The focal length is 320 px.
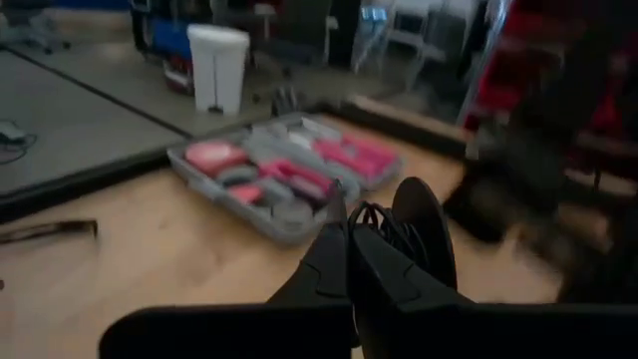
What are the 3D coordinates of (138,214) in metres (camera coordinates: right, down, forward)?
(-0.174, 0.031, 0.304)

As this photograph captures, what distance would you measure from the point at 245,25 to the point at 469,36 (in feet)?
6.87

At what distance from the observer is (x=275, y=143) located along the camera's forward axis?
0.44 metres

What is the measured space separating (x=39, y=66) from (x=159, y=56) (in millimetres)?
1047

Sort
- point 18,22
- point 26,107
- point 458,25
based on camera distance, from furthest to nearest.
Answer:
point 18,22
point 458,25
point 26,107

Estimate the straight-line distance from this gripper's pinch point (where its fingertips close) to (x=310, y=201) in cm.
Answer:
23.0

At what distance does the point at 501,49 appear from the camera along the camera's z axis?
1.53 meters

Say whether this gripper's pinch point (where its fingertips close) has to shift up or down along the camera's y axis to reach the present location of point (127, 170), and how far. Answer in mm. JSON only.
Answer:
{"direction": "up", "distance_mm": 32}

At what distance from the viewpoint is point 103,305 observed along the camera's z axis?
22.0 centimetres

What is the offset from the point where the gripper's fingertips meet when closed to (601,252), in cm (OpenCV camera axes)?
(10.3, 0.9, 1.9)

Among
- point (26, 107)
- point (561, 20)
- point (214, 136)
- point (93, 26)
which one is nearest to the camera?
point (214, 136)

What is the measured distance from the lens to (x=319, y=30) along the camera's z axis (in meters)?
2.93

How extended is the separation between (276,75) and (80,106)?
1.91 m

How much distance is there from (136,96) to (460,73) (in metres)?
2.86

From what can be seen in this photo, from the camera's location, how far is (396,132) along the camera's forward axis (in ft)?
1.91

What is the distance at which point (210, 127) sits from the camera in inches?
93.80

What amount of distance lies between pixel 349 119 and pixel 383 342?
22.45 inches

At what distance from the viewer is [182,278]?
0.25 metres

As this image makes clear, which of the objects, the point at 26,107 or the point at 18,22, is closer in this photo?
the point at 26,107

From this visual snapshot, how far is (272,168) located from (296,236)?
0.12 meters

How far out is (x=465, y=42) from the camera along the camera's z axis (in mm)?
2928

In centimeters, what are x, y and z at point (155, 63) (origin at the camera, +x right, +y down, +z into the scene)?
(-188.1, -134.7, 363.0)

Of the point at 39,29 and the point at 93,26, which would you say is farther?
the point at 93,26

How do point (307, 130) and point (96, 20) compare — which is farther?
point (96, 20)

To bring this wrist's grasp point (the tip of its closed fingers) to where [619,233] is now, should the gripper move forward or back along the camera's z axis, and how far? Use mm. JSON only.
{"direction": "forward", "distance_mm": 22}

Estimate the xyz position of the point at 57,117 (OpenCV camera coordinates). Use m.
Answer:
(-1.766, -0.435, 2.137)

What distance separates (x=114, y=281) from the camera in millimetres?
238
